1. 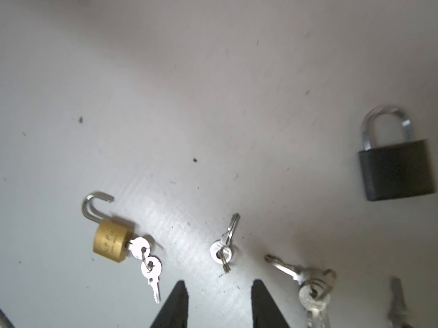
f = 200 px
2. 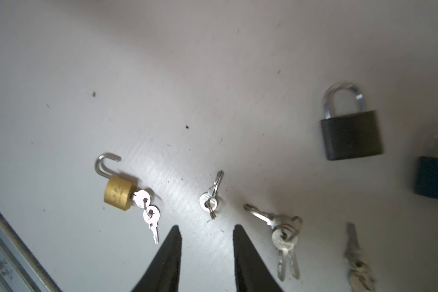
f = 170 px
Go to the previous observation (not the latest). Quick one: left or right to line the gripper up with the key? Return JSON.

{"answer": "left"}

